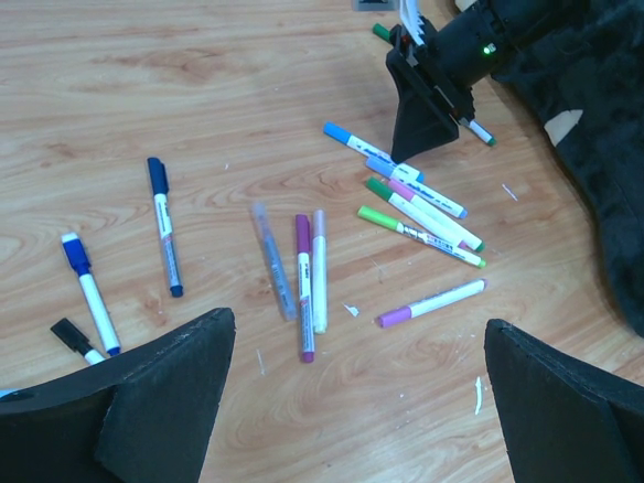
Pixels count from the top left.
### The small blue pen cap located at (77, 256) closer than 21 inches to the fingertips?
Yep

### What distance is the green cap located at (376, 186) from the robot's fingertips, in inches?
Roughly 12.8 inches

